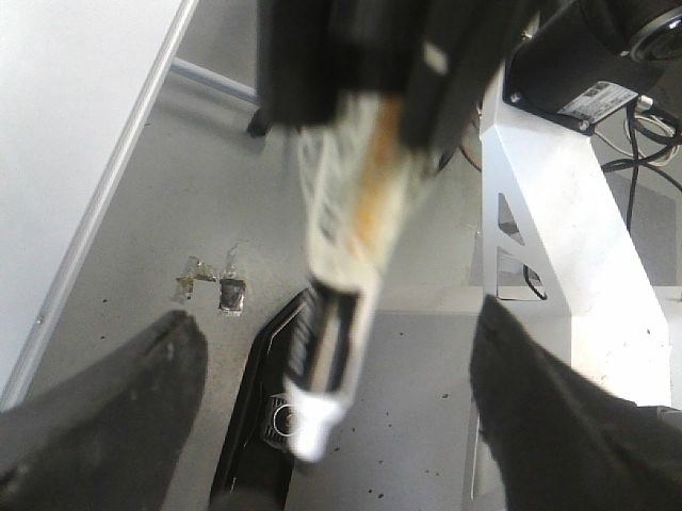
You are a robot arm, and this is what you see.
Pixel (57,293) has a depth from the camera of 14 inches.
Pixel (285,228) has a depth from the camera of 45 inches.
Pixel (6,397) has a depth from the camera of 13 inches.
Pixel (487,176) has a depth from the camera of 19 inches.
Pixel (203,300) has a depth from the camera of 41 inches.
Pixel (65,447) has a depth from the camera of 3 inches.
